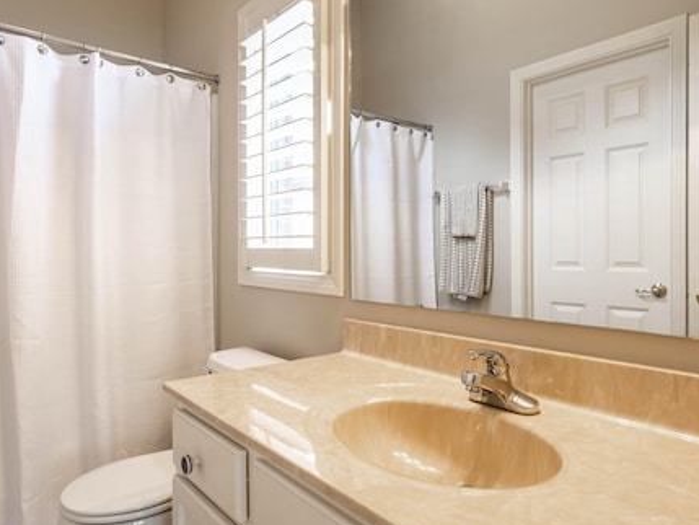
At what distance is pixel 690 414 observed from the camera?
0.77 meters

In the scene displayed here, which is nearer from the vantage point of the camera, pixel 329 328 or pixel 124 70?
pixel 329 328

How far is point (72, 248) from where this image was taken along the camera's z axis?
1.88m

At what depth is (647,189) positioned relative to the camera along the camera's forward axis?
0.83 metres

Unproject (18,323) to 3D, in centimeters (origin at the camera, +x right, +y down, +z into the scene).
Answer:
(-113, 21, 175)

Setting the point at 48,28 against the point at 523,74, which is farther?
the point at 48,28

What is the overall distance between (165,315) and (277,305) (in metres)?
0.55

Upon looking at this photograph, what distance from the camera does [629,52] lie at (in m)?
0.86

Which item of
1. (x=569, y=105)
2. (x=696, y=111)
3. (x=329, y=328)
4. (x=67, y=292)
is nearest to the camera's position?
(x=696, y=111)

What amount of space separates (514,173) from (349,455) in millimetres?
667

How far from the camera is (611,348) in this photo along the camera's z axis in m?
0.90

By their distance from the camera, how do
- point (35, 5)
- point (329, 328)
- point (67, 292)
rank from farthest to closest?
point (35, 5)
point (67, 292)
point (329, 328)

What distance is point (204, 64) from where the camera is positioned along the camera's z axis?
90.4 inches

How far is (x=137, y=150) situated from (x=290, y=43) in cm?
78

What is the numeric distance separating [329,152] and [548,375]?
0.94 meters

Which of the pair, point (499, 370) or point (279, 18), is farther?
point (279, 18)

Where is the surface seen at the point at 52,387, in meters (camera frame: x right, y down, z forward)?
(-1.07, 0.45, 1.83)

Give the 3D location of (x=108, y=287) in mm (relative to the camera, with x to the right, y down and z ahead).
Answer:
(-920, 98, 1935)

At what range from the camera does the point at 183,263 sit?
2.12 m

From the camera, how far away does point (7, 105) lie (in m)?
1.78

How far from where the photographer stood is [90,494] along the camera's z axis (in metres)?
1.44

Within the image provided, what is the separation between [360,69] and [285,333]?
930 mm

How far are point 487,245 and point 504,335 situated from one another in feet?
0.67
